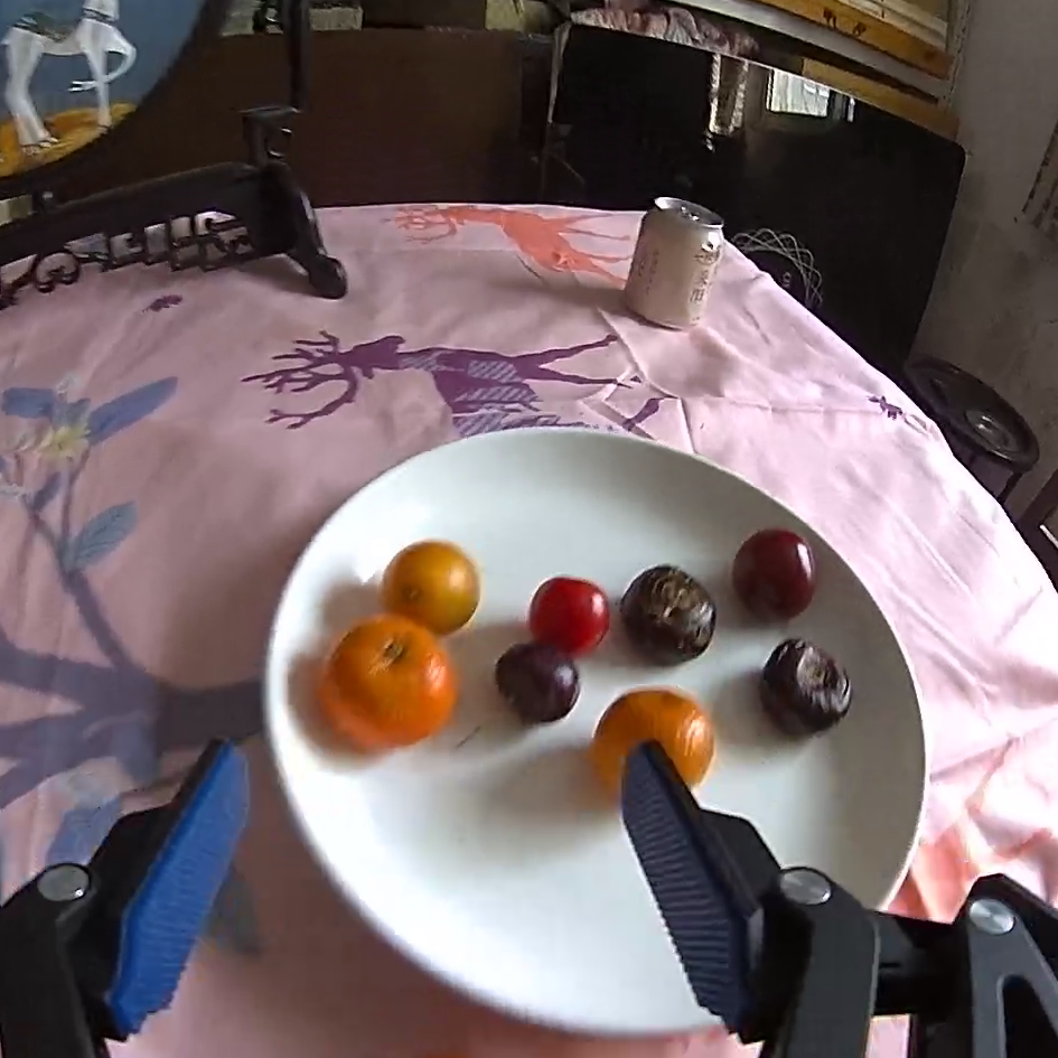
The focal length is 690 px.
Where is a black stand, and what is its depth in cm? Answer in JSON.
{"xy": [77, 241], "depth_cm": 39.8}
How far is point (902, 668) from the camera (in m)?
0.24
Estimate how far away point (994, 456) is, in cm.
95.4
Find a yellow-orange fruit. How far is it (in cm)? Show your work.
Location: (429, 586)
Edge pixels: (390, 562), (477, 605)
Size in pixels = sqrt((477 - 390)^2 + (605 - 562)^2) = 97 px
Physical size ≈ 3.5 cm
Distance from the camera = focal length * physical size / size in pixels = 690 * 3.5 / 97 = 24.9 cm
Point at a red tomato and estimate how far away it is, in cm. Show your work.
Location: (569, 614)
Edge pixels: (532, 598), (607, 631)
Size in pixels = sqrt((607 - 532)^2 + (631 - 598)^2) = 82 px
Physical size ≈ 3.2 cm
Distance from the camera = focal length * physical size / size in pixels = 690 * 3.2 / 82 = 26.9 cm
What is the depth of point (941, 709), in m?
0.26
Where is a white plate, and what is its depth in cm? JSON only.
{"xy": [499, 902], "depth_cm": 19.8}
